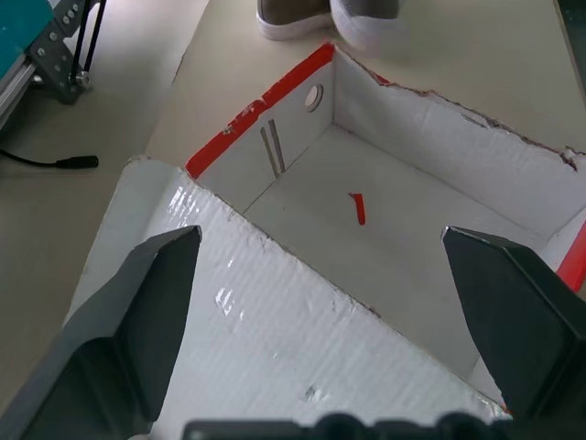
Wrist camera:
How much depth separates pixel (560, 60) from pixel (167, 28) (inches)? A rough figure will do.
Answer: 3in
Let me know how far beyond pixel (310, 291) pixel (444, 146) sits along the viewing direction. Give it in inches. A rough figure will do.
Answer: 4in
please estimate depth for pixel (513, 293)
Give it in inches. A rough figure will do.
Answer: 3in
